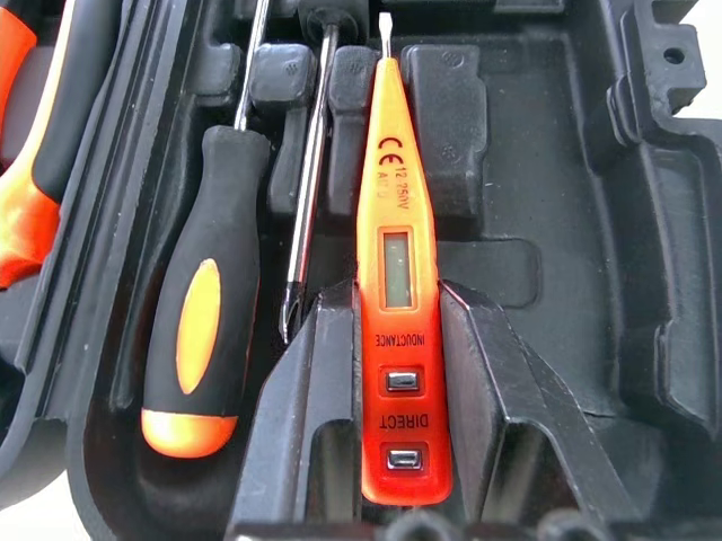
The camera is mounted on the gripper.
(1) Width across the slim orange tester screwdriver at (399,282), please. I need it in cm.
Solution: 1.6 cm
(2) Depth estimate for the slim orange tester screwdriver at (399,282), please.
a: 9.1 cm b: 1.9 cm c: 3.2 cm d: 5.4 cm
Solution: a: 9.1 cm
